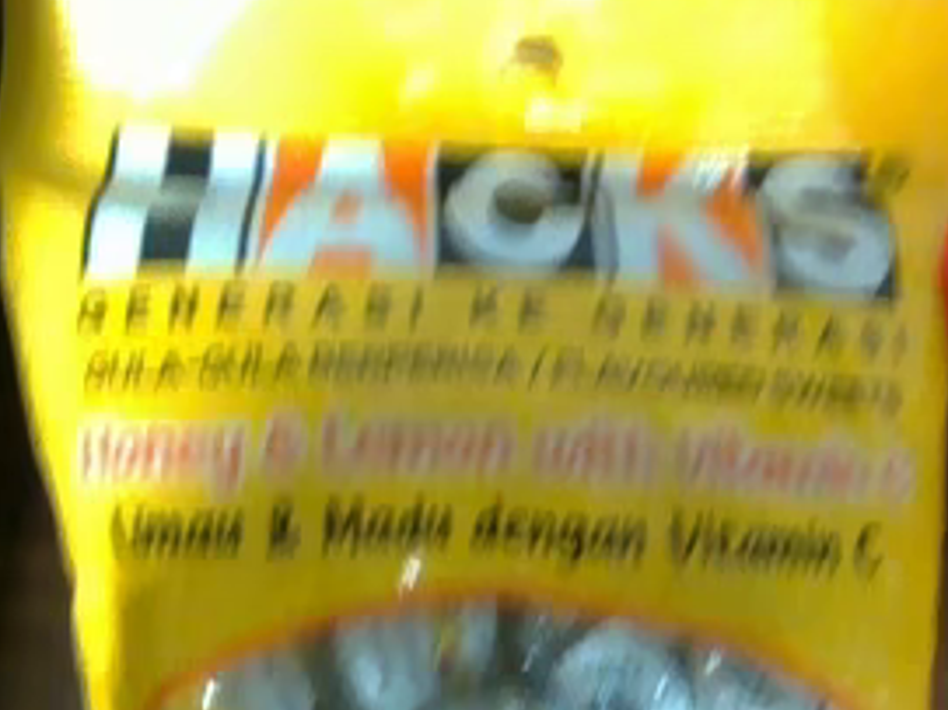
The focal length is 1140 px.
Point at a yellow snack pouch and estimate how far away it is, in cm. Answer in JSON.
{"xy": [477, 190], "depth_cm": 12.4}
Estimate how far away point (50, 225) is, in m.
0.12
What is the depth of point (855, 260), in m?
0.12
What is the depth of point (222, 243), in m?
0.12
